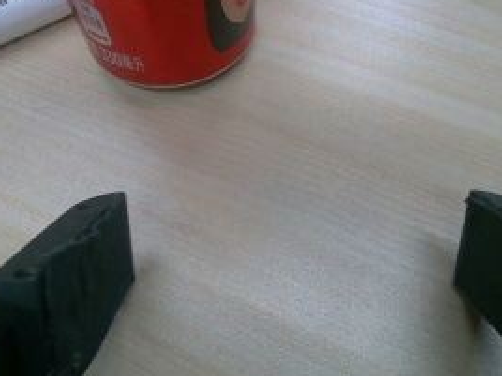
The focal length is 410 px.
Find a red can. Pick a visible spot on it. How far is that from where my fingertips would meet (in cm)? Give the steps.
Where the fingertips would meet: at (287, 212), depth ≈ 11.2 cm
Red can: at (163, 8), depth ≈ 10.5 cm
Ahead = object depth - fingertip depth = 10.5 - 11.2 = -0.7 cm
Right of the fingertips ≈ -3.3 cm
Down from the fingertips ≈ -5.4 cm
Total distance = sqrt(ahead^2 + right^2 + down^2) = sqrt((-0.7)^2 + (-3.3)^2 + (-5.4)^2) = 6.4 cm
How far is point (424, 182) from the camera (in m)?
0.116
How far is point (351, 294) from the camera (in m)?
0.101
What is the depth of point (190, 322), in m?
0.097
